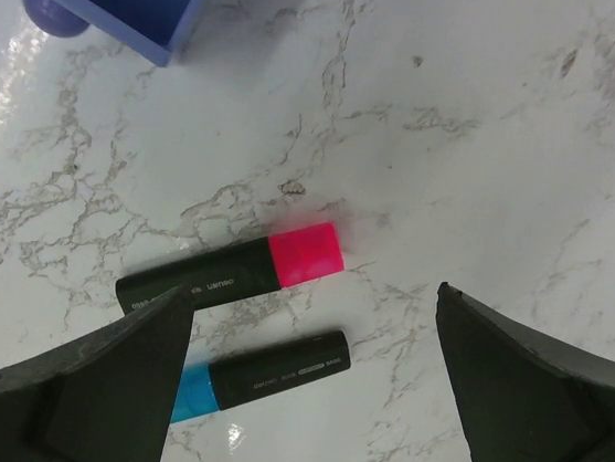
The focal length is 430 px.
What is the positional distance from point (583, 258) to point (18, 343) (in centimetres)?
31.1

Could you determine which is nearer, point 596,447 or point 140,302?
point 596,447

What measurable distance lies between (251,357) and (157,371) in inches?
4.47

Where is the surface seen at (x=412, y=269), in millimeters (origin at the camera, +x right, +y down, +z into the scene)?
(57, 21, 234)

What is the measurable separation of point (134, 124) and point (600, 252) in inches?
10.52

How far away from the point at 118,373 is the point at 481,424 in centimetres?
8.9

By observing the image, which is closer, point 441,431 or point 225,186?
point 225,186

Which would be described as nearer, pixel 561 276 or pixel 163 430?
pixel 163 430

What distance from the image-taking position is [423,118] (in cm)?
20.7

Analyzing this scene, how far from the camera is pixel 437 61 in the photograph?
19.9 centimetres

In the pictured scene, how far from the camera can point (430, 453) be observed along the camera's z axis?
28.6cm

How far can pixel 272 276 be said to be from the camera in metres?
0.202

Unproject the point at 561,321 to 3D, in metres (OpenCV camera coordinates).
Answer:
(0.162, 0.057, 0.268)

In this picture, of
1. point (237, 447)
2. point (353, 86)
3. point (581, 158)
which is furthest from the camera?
point (237, 447)

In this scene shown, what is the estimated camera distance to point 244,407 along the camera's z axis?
244 millimetres

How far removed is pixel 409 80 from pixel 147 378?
16.5 cm

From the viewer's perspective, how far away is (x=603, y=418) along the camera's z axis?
6.1 cm

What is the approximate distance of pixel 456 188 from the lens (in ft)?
0.731

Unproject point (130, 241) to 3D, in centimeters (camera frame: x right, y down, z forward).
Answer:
(-8.2, 0.5, 20.1)

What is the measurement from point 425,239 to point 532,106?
8.6cm

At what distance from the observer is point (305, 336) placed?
0.774 feet

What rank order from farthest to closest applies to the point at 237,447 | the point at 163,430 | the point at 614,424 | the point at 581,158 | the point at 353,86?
the point at 237,447 → the point at 581,158 → the point at 353,86 → the point at 163,430 → the point at 614,424

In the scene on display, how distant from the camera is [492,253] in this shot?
0.240 metres
